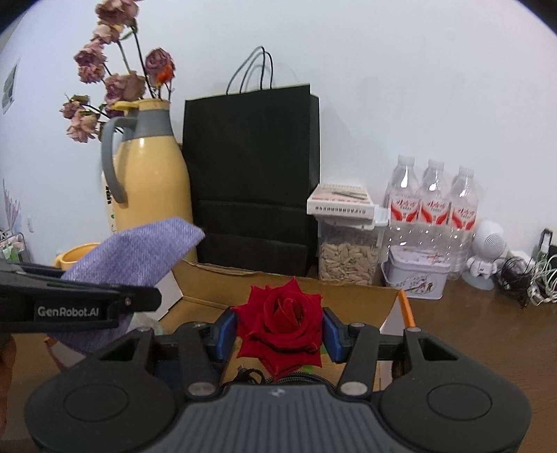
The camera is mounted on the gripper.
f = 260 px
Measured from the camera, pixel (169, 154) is 34.7 centimetres away.
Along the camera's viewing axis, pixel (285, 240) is 43.8 centimetres out.
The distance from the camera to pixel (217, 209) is 46.1 centimetres.
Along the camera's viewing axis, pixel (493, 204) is 39.9 centimetres out.
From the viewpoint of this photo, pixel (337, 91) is 42.3 centimetres away.
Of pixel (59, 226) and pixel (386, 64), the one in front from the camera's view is pixel (386, 64).
